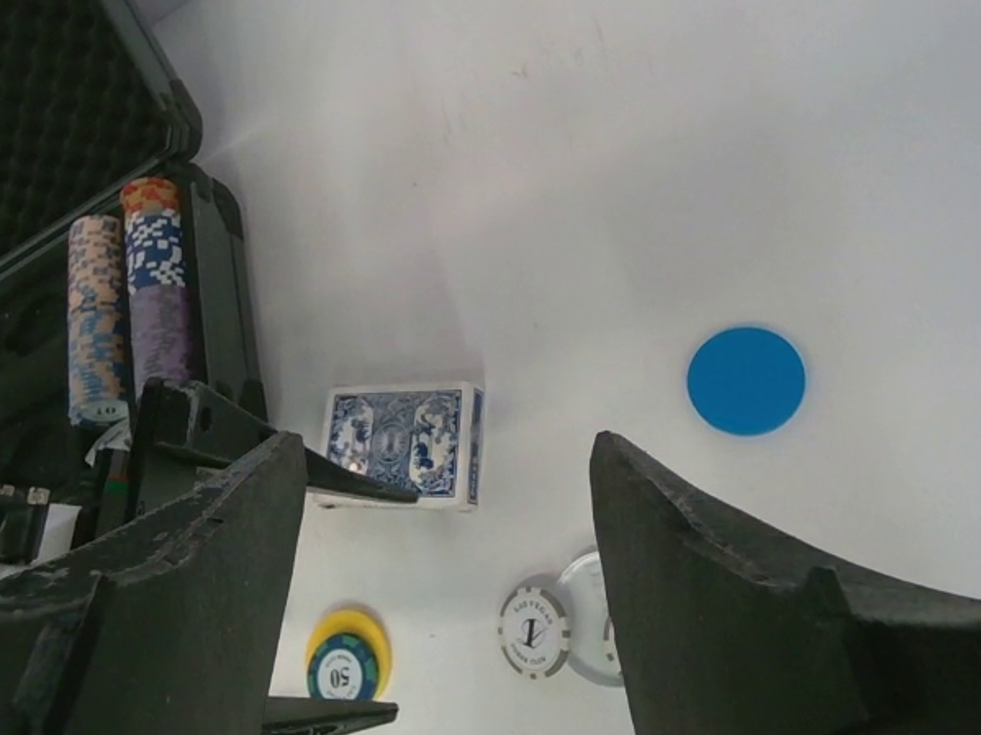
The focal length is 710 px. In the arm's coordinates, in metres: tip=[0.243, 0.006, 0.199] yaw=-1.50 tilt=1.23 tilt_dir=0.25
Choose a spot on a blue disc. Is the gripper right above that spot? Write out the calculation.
Blue disc: pixel (745, 380)
Going straight down, the gripper lands at: (642, 517)
Offset right in the image ≈ 0.051 m
Offset up in the image ≈ 0.059 m
Image right, in the arm's axes = (cos(yaw), sin(yaw)) = (cos(-1.50), sin(-1.50)) = (0.071, -0.997)
Image up, in the arm's axes = (-sin(yaw), cos(yaw)) = (0.997, 0.071)
Move = offset right · image right + offset up · image up = 0.051 · (0.071, -0.997) + 0.059 · (0.997, 0.071) = (0.062, -0.047) m
New position = tip + move = (0.243, 0.006) + (0.062, -0.047) = (0.305, -0.041) m
Distance to move = √(0.062² + (-0.047)²) = 0.078 m
Lined up (within 0.02 m)? 0.078 ≥ 0.02, so no
